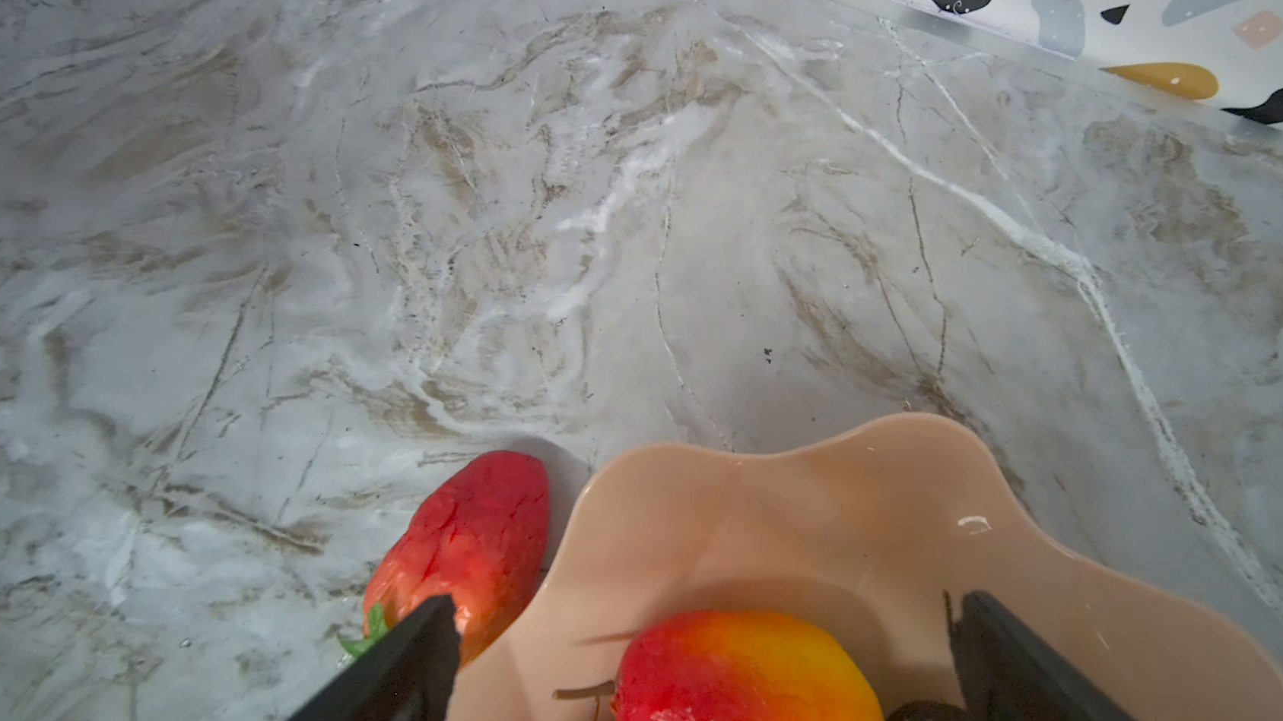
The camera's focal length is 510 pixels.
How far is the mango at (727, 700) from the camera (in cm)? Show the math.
Real size ≈ 7.9 cm
Edges: (614, 700), (877, 700)
Size in the image = 877 − 614 = 263 px
Distance from the camera = focal length × real size ÷ size in the image = 510 × 7.9 ÷ 263 = 15.3 cm
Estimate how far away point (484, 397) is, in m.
0.232
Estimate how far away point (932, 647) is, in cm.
18.0
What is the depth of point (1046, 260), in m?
0.253
